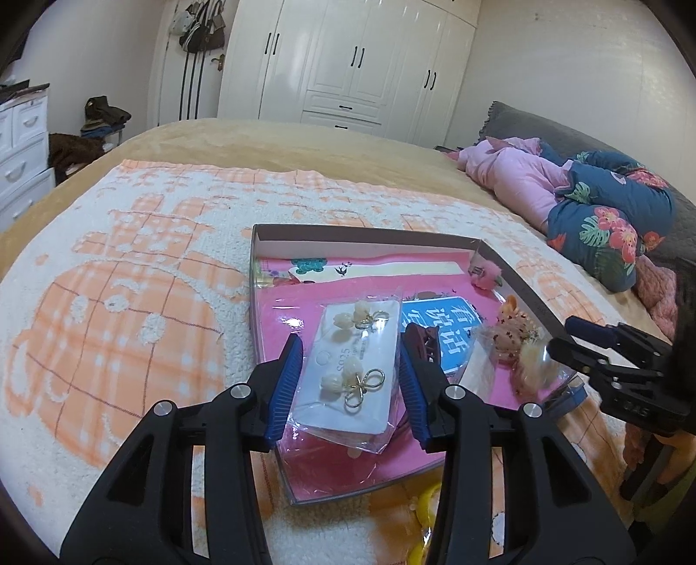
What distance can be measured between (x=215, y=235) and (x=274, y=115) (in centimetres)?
235.3

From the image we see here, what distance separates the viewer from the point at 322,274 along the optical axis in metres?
0.261

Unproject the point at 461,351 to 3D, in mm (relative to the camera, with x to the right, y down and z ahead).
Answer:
(101, 66, 216)

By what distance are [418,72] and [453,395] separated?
2.942 meters

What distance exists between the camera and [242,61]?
164.4cm

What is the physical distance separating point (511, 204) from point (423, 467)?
0.941m

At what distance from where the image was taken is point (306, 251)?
0.270m

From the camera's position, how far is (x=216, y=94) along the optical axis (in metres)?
2.099

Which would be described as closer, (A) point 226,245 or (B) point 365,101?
(A) point 226,245

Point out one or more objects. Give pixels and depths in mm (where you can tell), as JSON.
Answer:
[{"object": "towel", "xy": [108, 325]}, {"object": "bagged earring card", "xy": [348, 370], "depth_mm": 105}, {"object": "tray", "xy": [261, 278], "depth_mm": 235}]

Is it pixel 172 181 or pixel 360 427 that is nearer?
pixel 360 427

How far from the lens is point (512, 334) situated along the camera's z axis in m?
0.216

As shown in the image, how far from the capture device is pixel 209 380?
0.483ft

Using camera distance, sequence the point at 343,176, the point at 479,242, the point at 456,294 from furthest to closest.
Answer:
the point at 343,176 → the point at 479,242 → the point at 456,294

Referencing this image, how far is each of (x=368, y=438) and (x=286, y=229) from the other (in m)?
0.204

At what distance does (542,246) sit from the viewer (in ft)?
1.790

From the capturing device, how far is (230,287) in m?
0.217

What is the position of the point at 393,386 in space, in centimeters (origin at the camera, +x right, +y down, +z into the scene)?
(1.9, 4.4, 10.2)
